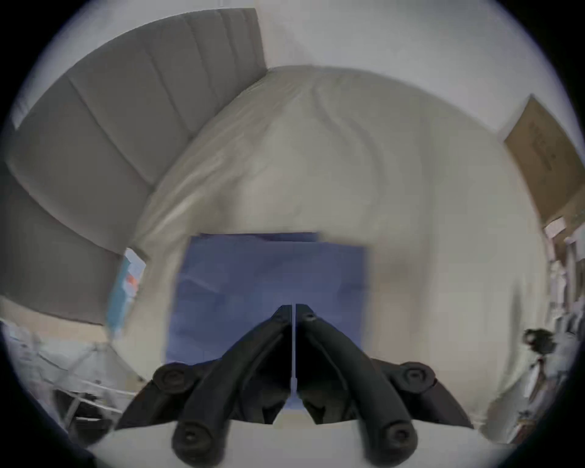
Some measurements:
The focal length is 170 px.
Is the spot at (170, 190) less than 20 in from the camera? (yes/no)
yes
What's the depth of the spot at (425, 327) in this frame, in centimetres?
The range from the camera to the spot at (425, 327) is 17.5 cm.
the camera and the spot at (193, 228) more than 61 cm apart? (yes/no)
no
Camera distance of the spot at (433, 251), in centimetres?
From the viewpoint of this photo, the spot at (433, 251) is 21.4 cm away.
